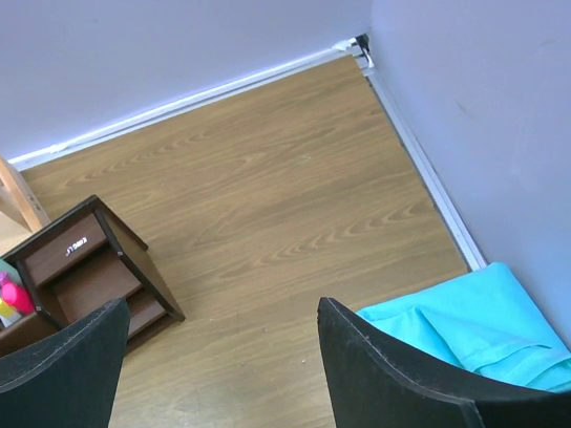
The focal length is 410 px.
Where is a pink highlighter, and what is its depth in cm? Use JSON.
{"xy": [15, 296], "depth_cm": 40.9}
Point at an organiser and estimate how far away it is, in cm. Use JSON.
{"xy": [86, 259], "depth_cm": 48.1}
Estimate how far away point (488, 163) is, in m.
0.456
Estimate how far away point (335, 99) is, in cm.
61.4
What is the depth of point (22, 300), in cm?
41.7
